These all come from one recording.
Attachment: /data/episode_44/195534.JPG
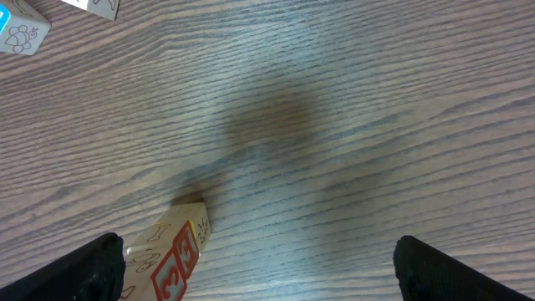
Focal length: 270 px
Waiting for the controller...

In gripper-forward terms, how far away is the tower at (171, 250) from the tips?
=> 46mm
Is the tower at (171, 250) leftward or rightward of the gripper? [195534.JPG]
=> left
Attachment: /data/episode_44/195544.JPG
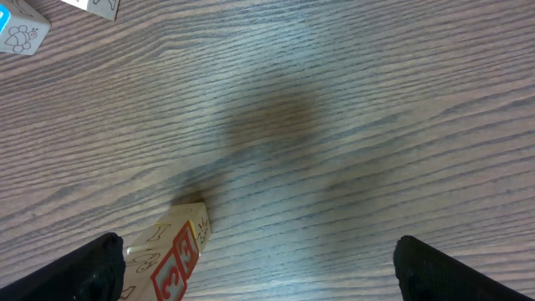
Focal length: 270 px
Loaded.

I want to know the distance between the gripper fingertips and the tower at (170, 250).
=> 84mm
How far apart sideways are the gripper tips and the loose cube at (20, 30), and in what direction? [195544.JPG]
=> 163mm left
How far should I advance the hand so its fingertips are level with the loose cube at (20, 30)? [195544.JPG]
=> 122mm
